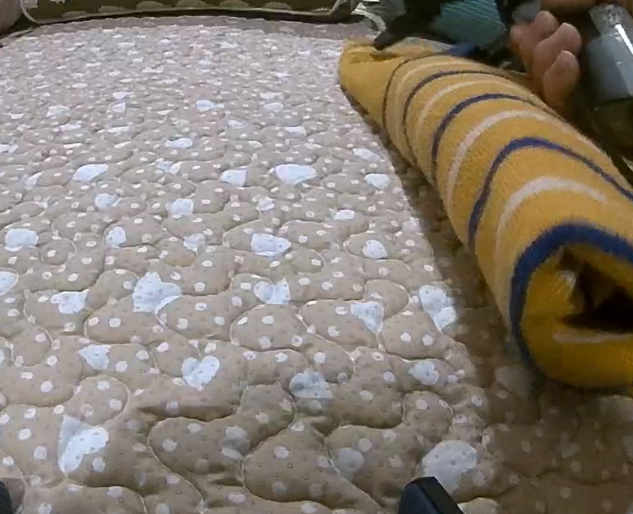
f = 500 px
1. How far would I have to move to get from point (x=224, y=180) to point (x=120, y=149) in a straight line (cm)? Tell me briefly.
Close to 6.3 cm.
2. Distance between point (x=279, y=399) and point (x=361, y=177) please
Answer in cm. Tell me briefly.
roughly 13.5 cm
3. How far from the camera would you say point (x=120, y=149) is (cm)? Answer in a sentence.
It's roughly 23.7 cm from the lens.
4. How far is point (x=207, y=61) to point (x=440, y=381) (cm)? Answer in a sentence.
I get 33.0 cm.
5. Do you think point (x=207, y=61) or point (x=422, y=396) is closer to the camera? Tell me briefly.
Looks like point (x=422, y=396).
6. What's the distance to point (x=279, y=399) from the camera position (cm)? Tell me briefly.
Depth: 12.8 cm.
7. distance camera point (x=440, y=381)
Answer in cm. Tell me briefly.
Close to 14.1 cm.
